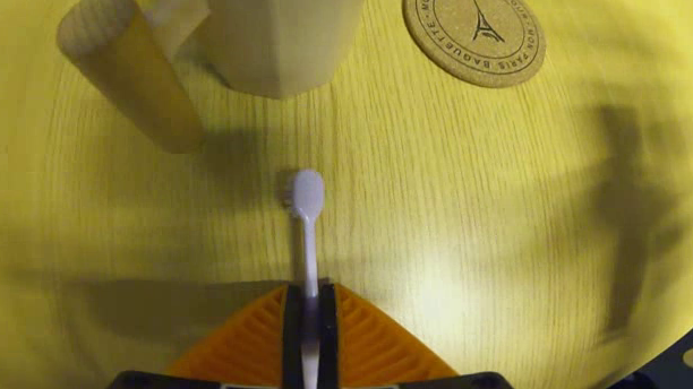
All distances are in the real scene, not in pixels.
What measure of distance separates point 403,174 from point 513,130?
2.67 inches

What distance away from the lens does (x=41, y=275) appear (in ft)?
0.426

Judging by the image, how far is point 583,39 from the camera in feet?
0.620

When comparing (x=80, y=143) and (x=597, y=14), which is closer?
(x=80, y=143)

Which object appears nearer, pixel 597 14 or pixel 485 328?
pixel 485 328

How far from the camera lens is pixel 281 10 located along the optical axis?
0.092 m

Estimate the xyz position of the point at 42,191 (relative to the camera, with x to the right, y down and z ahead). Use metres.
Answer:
(-0.150, 0.007, 0.135)

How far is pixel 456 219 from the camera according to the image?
0.164 m

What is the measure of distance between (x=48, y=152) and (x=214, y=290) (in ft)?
0.380

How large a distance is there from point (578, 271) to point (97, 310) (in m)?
0.244

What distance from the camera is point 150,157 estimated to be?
0.482 ft

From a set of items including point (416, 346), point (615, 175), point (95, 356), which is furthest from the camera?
point (615, 175)

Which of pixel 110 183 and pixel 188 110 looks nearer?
pixel 188 110

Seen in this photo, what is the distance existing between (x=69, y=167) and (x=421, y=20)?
0.665ft

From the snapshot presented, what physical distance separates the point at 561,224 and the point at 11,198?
0.955 ft

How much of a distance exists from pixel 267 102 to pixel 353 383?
0.135 meters

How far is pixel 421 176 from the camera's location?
0.537 ft

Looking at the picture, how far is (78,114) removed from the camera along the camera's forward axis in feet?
0.467

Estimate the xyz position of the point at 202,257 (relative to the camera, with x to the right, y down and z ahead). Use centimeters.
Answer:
(-6.1, 3.3, 14.6)

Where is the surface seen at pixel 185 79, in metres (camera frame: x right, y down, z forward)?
(-0.078, -0.061, 0.153)

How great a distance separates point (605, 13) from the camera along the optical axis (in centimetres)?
19.7

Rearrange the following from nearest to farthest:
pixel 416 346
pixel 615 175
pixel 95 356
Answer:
pixel 416 346, pixel 95 356, pixel 615 175

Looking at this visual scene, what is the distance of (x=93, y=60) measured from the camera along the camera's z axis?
59 millimetres
